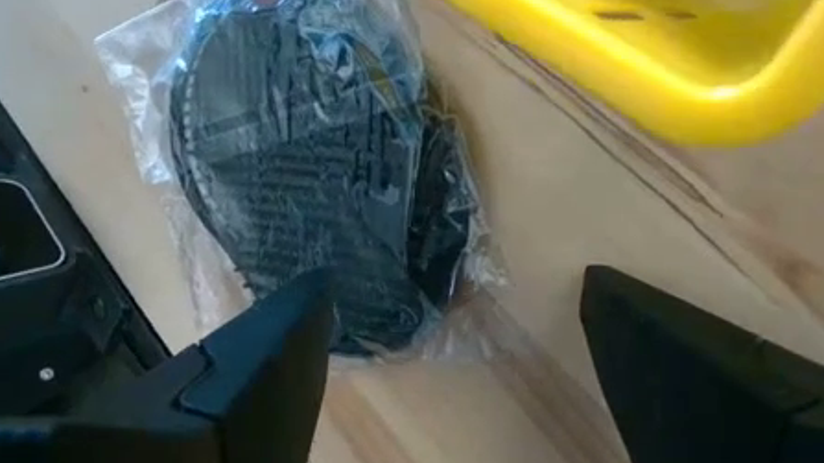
Which direction, left or right, aligns the end effector with the yellow basket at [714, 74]?
right
